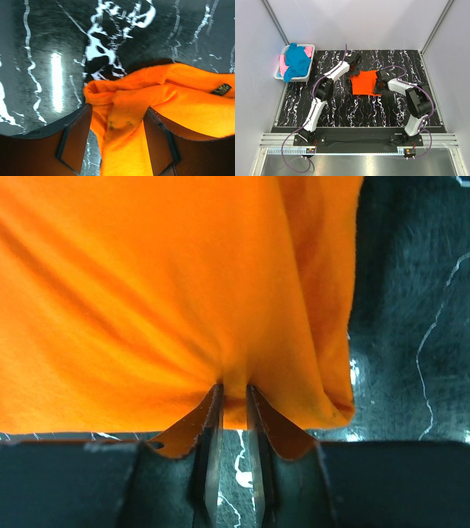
Measured from the fingertips, the orange hem located at [233, 385] is 0.8 cm away.
